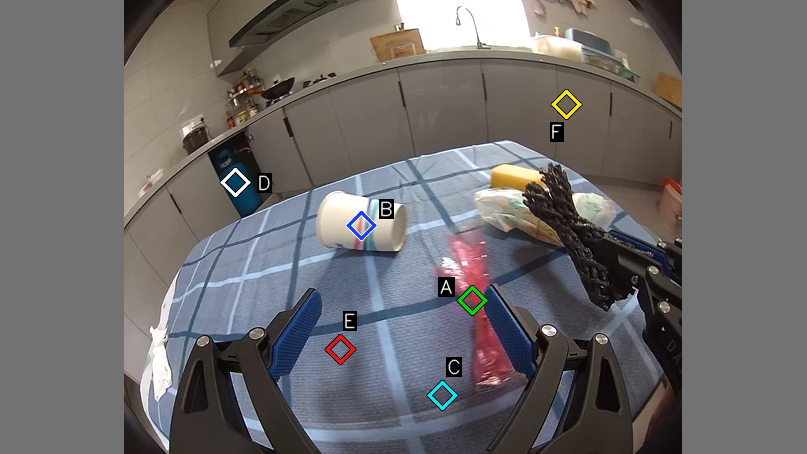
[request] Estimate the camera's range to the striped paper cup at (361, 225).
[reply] 21.9 centimetres
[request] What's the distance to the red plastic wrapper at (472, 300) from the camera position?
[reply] 17.3 centimetres
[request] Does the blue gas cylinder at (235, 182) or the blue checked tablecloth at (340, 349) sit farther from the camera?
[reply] the blue gas cylinder
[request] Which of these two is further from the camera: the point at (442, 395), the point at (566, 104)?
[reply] the point at (566, 104)
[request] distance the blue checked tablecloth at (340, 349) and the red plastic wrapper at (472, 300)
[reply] 12.4 centimetres
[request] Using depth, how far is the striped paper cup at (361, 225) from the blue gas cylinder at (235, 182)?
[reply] 171.9 centimetres
